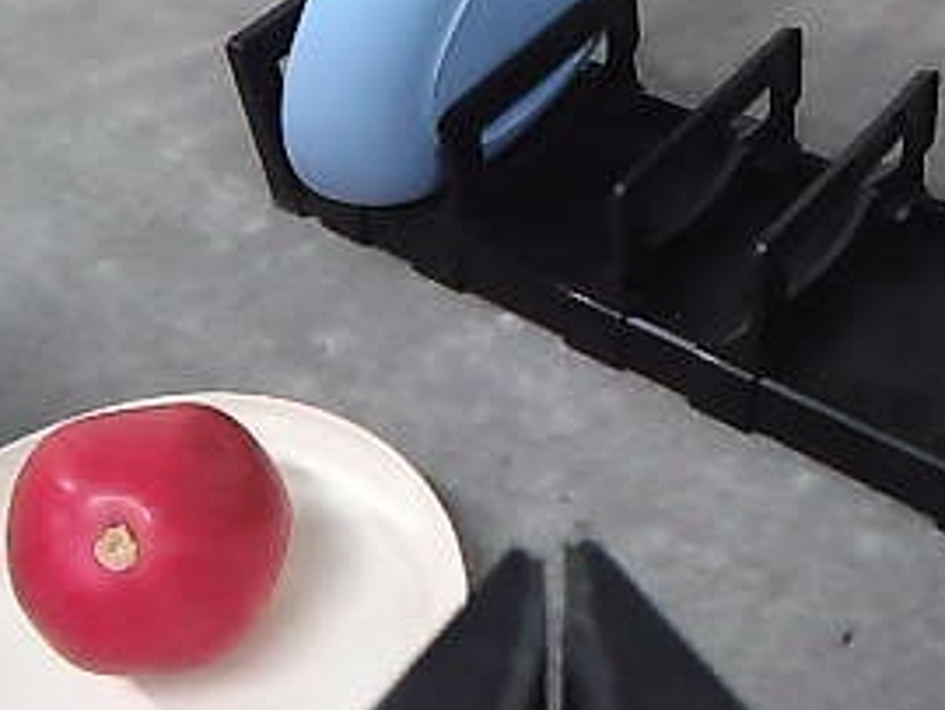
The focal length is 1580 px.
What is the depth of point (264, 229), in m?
0.621
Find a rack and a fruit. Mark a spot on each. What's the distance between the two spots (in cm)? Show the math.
Rack: pixel (904, 334), depth: about 52.4 cm
Fruit: pixel (148, 526), depth: about 41.9 cm
Difference in the image plane: about 22.8 cm
Depth difference = 52.4 - 41.9 = 10.5 cm
Distance = sqrt(difference in the image plane^2 + depth difference^2) = sqrt(22.8^2 + 10.5^2) = 25.1 cm
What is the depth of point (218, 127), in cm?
67.7
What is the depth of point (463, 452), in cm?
52.0
